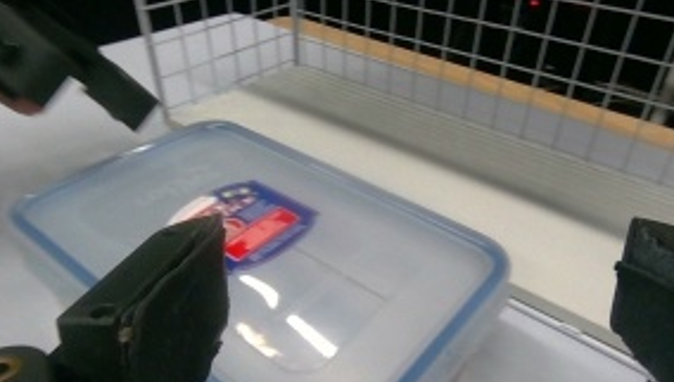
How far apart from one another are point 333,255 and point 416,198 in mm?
141

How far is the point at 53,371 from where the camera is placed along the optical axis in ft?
0.208

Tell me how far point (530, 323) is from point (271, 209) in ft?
0.481

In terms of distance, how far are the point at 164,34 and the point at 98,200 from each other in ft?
1.460

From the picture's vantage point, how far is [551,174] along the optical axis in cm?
35.5

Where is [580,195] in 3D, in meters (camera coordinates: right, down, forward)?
(0.162, 0.003, 0.333)

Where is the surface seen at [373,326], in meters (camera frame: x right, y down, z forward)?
(0.013, 0.046, 0.173)

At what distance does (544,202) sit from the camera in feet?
1.072

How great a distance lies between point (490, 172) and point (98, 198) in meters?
0.246

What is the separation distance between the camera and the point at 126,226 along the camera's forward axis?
216 mm

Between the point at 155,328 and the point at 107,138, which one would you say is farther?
the point at 107,138

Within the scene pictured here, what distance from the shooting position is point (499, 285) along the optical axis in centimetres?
18.9

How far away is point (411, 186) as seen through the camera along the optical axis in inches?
13.46

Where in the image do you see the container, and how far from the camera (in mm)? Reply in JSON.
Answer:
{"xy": [259, 259], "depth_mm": 199}

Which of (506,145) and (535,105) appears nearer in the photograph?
(506,145)

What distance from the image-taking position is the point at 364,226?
218mm

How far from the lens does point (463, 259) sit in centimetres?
20.0

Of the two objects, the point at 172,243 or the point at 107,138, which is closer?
the point at 172,243
